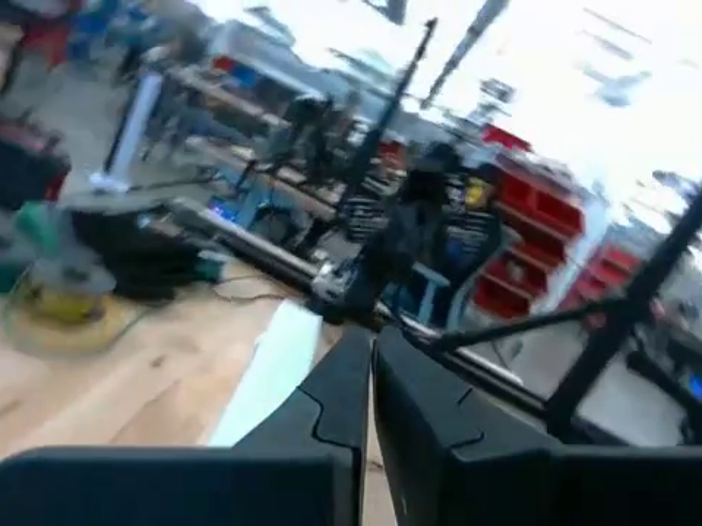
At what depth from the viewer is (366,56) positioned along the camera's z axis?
3649 mm

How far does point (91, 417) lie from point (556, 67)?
3.445m

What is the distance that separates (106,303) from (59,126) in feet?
12.003

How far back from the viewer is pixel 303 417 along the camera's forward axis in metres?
0.064

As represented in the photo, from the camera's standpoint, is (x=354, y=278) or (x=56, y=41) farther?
(x=56, y=41)

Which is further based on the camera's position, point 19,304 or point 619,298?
point 619,298

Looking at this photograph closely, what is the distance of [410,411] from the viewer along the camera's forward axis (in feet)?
0.250

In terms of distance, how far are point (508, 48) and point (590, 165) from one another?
3.106 feet

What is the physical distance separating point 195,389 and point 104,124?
13.430 ft

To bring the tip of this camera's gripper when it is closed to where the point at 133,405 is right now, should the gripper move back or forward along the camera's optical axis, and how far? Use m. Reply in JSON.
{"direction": "forward", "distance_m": 0.240}

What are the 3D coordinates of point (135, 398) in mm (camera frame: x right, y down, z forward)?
(-168, 106, 359)

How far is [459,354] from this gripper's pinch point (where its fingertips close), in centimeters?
70.2

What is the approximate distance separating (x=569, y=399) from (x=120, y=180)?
300.8 centimetres

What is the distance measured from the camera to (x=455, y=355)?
0.773 m

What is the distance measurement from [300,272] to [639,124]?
117.33 inches

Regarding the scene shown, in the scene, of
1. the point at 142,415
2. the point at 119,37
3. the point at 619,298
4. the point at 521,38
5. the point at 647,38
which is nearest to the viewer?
the point at 142,415

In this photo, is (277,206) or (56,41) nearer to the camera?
(277,206)

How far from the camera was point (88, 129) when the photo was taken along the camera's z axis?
3.608m

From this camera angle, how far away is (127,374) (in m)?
0.378

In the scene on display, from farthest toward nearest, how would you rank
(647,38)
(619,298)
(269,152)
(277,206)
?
(647,38)
(269,152)
(277,206)
(619,298)

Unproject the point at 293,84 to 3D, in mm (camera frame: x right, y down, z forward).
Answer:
(-464, -1428, 3763)

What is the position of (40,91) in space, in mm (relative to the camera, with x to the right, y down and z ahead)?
(-2518, -1392, 3691)

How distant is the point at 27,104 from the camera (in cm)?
355.6

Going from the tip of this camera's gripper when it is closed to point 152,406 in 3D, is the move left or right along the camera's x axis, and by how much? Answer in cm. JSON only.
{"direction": "left", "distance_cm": 15.8}

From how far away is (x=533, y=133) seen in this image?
10.489 feet

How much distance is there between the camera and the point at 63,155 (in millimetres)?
2382

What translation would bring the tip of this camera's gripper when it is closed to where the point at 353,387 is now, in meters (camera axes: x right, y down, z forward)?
(-0.004, 0.000, -0.036)
